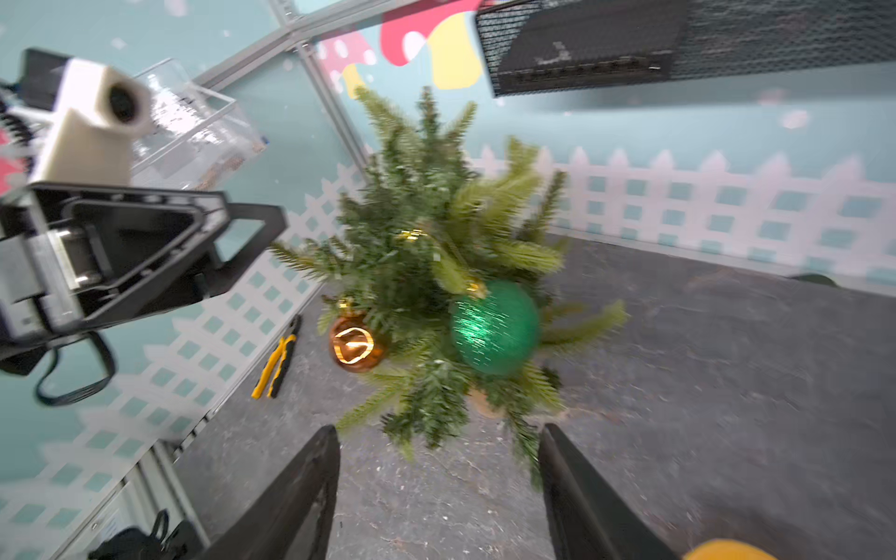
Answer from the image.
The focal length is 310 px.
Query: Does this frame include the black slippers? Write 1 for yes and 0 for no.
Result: 0
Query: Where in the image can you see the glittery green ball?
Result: column 495, row 327
